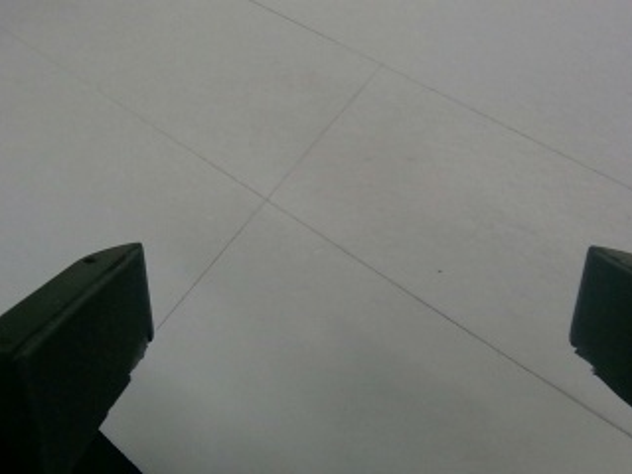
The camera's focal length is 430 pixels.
Q: does the camera sit more than 0.3 m from the point at (x=486, y=401)
Write 1 for yes and 0 for no.
A: 0
Q: What's the 3D distance the point at (x=536, y=46) to the point at (x=455, y=311)? Tell me briefly.
A: It's about 0.145 m.
Q: The point at (x=350, y=320) is less than 0.41 m from camera, true? Write 1 for yes and 0 for no.
A: 1
Q: Figure out whether the point at (x=536, y=46) or the point at (x=113, y=301) is nearer the camera. Tell me briefly.
A: The point at (x=113, y=301) is closer to the camera.
Q: the depth at the point at (x=12, y=85)? Tell me briefly.
A: About 0.225 m.
Q: Tell me the distance from the viewpoint to the point at (x=455, y=311). Tell me briefly.
A: Somewhere near 0.168 m.
